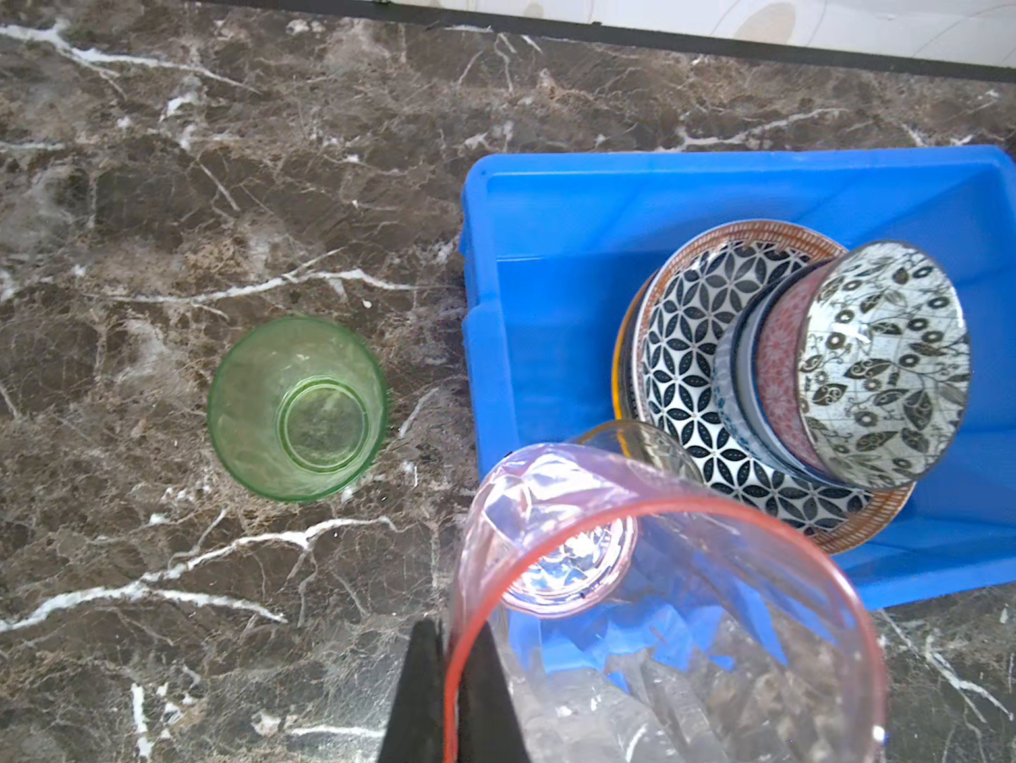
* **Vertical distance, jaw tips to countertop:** 0.207 m
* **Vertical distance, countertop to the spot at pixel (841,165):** 0.098 m
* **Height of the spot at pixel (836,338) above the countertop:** 0.082 m
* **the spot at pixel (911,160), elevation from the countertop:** 0.098 m
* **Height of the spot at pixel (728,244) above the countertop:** 0.054 m
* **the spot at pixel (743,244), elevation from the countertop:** 0.053 m
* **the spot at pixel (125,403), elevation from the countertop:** 0.000 m
